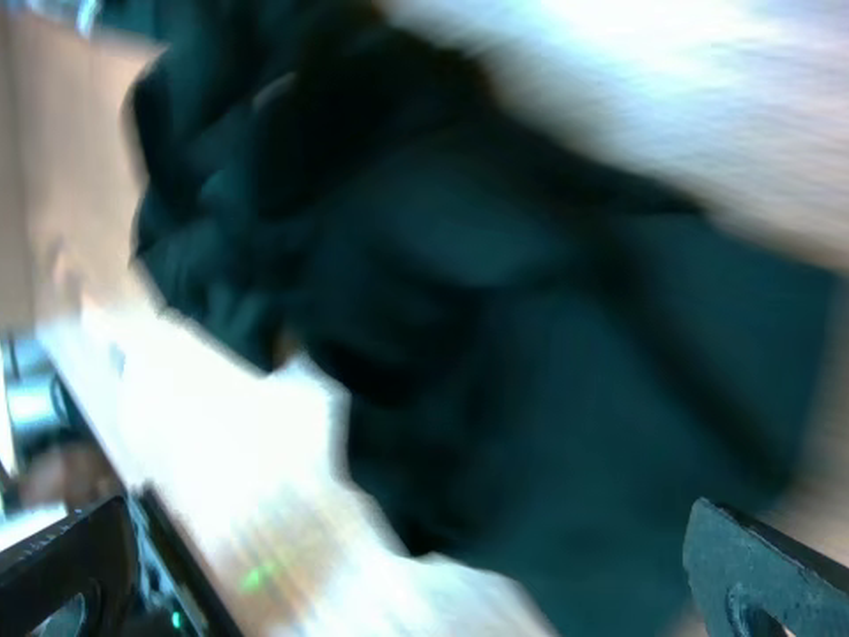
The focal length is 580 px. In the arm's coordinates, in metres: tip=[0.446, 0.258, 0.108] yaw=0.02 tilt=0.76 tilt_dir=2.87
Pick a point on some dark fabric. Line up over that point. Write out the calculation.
Dark fabric: at (572, 344)
Going straight down, the gripper lands at: (637, 390)
Error right in the image ≈ -0.020 m
Error up in the image ≈ 0.009 m
Image right, in the arm's axes = (cos(yaw), sin(yaw)) = (cos(0.02), sin(0.02)) = (1.000, 0.020)
Image up, in the arm's axes = (-sin(yaw), cos(yaw)) = (-0.020, 1.000)
Move = error right × image right + error up × image up = -0.020 × (1.000, 0.020) + 0.009 × (-0.020, 1.000) = (-0.020, 0.009) m
New position = tip + move = (0.446, 0.258) + (-0.020, 0.009) = (0.426, 0.267) m
Length of the move = √((-0.020)² + 0.009²) = 0.022 m
Lined up before the move (within 0.02 m)? 0.022 ≥ 0.02, so no
